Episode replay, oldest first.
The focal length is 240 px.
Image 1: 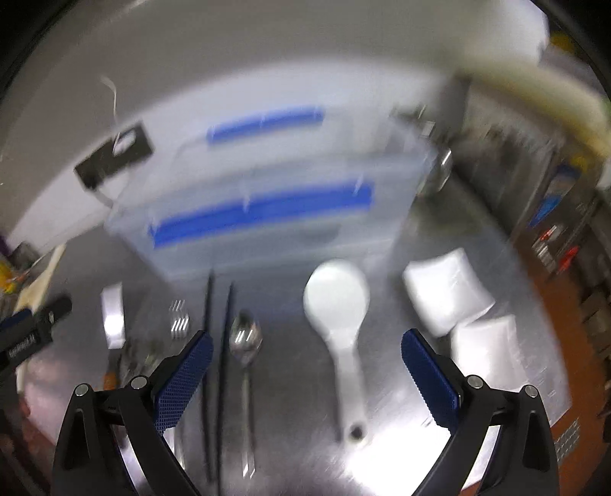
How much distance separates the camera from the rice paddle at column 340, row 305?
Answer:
23.7 centimetres
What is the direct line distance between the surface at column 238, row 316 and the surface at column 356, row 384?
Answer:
13.7 centimetres
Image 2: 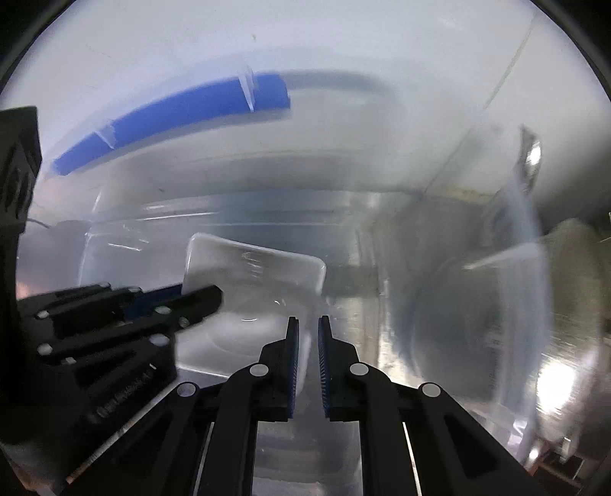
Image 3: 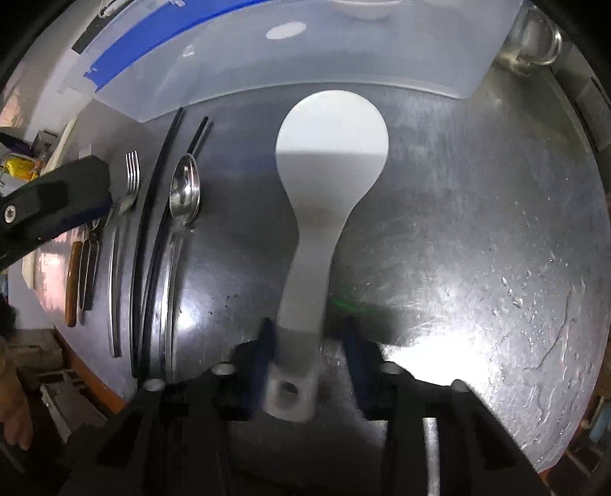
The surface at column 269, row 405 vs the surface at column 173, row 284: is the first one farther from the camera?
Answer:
no
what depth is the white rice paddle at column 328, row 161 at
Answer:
12.3 centimetres
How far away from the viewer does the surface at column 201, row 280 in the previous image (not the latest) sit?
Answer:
14.8 centimetres
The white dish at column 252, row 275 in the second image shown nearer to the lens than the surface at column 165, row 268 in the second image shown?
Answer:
yes
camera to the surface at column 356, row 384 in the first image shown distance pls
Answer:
17.7 centimetres
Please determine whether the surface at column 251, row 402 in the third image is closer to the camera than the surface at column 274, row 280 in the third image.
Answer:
yes
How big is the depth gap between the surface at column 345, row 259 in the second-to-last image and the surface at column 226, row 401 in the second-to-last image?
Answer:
11.3 centimetres
